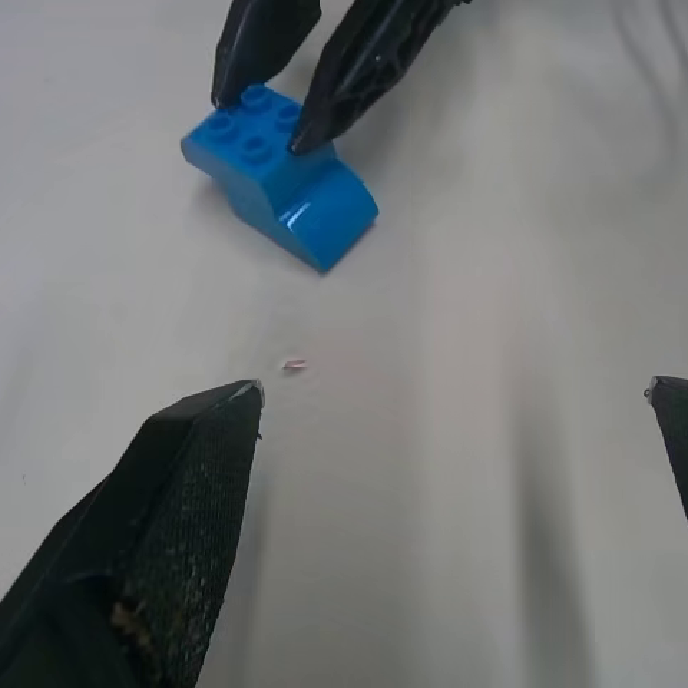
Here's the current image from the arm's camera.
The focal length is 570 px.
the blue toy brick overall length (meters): 0.058
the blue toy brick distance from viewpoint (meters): 0.177
